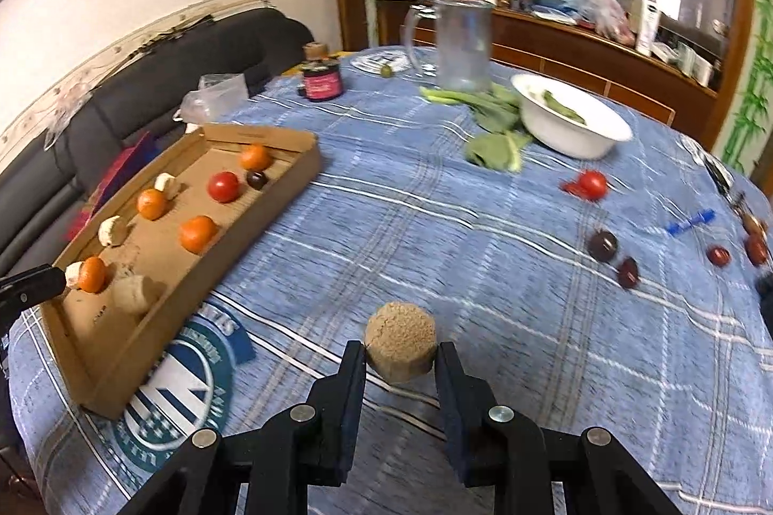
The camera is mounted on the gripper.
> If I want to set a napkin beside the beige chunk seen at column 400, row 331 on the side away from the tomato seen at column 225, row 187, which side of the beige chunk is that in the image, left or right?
Right.
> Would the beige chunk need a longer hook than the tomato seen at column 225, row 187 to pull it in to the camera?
No.
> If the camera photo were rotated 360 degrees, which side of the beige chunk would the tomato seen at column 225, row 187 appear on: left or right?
Left.
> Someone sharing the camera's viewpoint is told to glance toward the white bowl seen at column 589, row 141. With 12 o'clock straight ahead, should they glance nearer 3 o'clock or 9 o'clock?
3 o'clock.
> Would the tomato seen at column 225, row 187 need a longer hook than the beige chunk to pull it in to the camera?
Yes.
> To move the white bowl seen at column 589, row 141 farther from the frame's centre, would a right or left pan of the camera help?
Left.
